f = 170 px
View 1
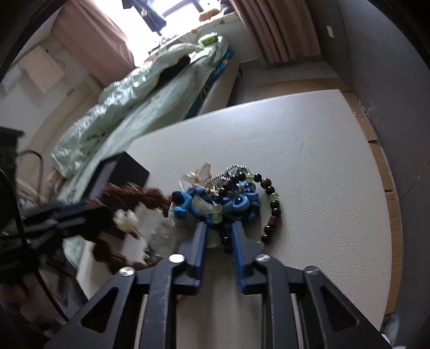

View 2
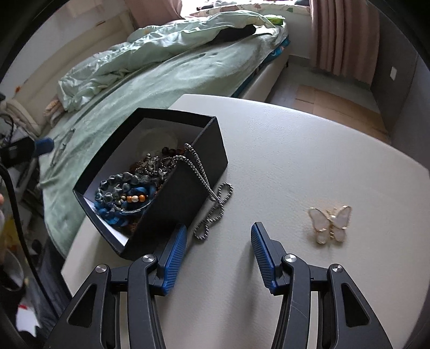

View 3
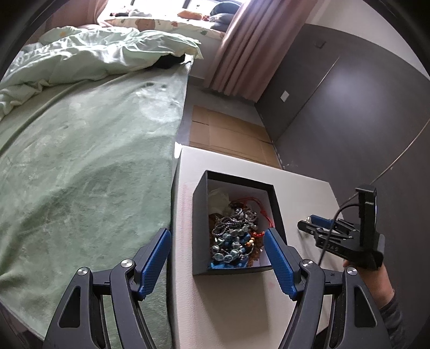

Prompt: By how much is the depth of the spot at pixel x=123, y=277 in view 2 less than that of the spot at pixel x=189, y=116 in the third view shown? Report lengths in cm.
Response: 105.8 cm

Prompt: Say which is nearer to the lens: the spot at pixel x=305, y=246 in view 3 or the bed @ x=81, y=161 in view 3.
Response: the bed @ x=81, y=161 in view 3

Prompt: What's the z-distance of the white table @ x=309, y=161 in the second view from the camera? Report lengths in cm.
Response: 14.4 cm

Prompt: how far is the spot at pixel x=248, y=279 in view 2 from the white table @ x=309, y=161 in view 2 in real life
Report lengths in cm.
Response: 12.1 cm

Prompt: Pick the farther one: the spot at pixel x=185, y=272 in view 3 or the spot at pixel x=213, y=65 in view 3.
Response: the spot at pixel x=213, y=65 in view 3

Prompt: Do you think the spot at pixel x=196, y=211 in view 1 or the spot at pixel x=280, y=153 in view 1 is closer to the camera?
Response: the spot at pixel x=196, y=211 in view 1

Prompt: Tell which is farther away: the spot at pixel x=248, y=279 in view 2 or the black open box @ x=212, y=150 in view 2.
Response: the black open box @ x=212, y=150 in view 2

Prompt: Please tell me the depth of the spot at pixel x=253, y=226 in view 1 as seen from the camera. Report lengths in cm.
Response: 12.7 cm

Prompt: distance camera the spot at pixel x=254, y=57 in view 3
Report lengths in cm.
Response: 111.9 cm

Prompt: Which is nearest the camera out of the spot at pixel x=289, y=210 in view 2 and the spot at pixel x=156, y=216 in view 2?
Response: the spot at pixel x=156, y=216 in view 2

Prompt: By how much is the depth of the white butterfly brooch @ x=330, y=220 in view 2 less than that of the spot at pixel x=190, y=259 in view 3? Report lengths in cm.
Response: 7.8 cm

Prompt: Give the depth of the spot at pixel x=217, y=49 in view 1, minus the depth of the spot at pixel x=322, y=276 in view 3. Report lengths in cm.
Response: 77.9 cm

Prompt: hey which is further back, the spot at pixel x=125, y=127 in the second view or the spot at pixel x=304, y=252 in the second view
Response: the spot at pixel x=125, y=127 in the second view

